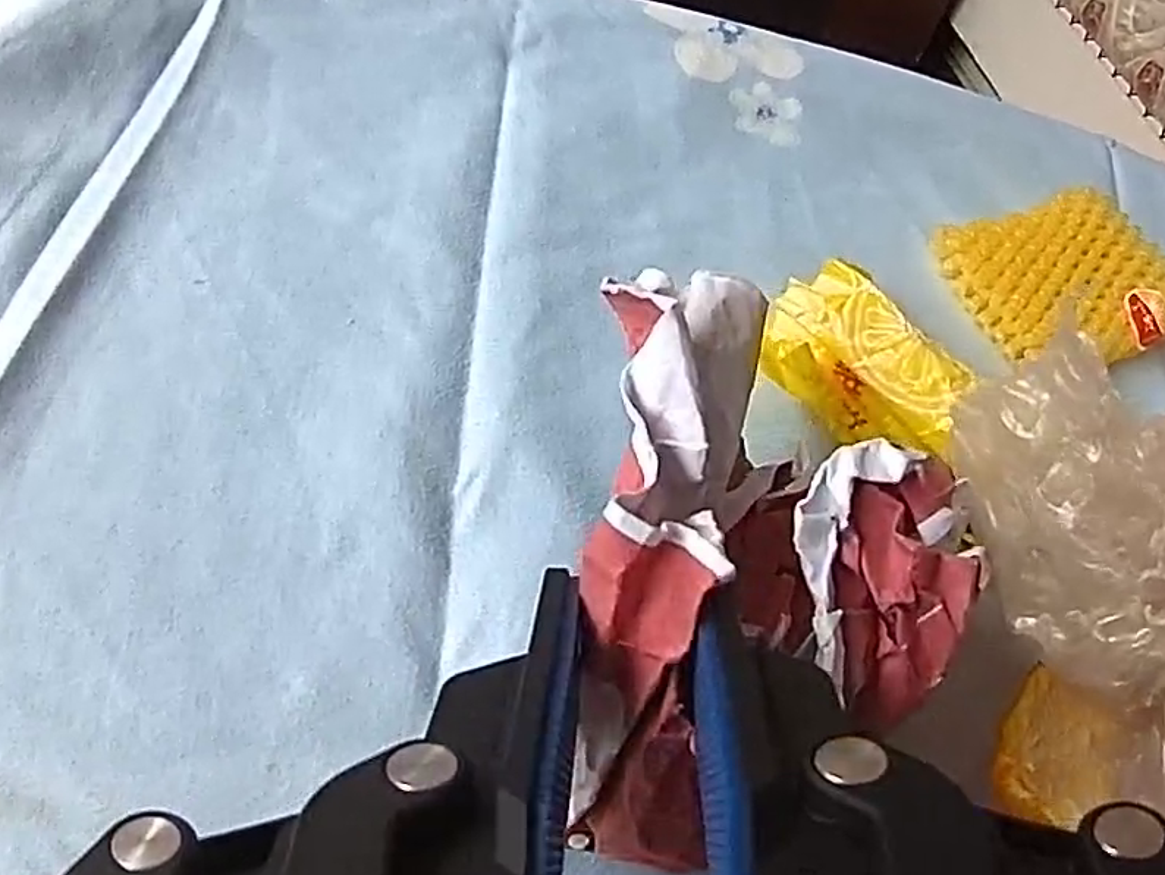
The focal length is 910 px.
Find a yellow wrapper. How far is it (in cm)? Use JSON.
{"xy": [859, 357], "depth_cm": 18.4}
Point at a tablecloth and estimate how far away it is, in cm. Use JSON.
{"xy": [132, 328], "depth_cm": 16.1}
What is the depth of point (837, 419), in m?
0.183
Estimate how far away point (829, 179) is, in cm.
24.7
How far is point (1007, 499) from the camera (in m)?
0.134
